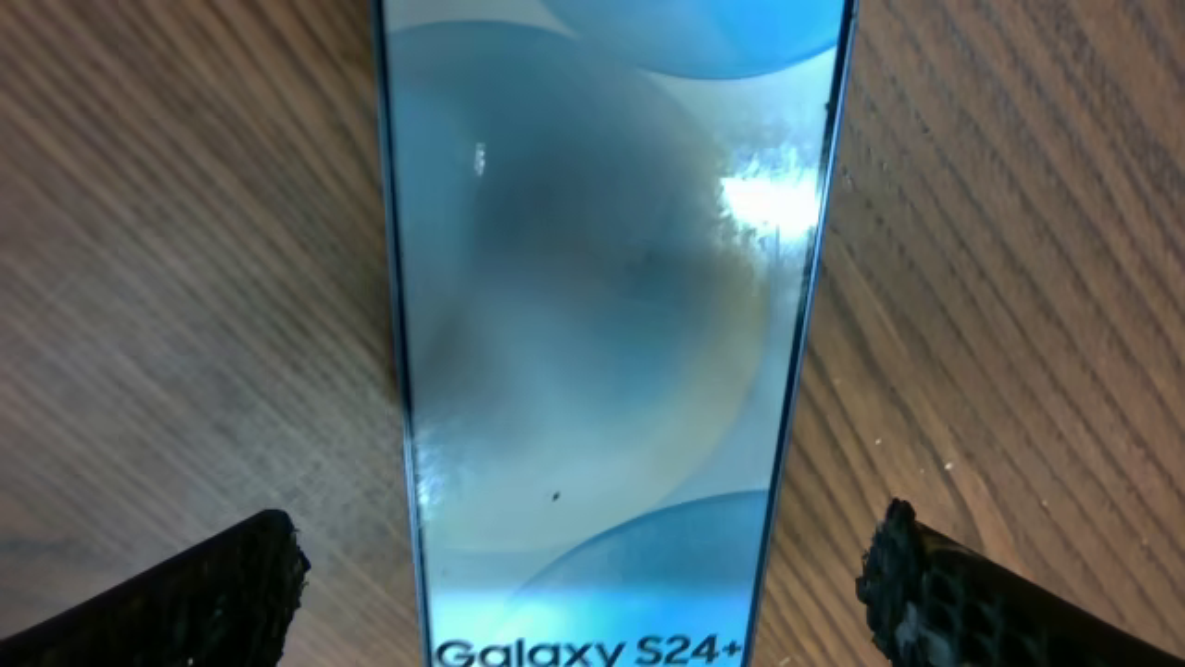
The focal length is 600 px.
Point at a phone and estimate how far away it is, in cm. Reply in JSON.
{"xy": [611, 128], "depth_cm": 9.8}
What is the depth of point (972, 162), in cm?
11.4
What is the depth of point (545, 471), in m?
0.119
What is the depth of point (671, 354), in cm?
11.3
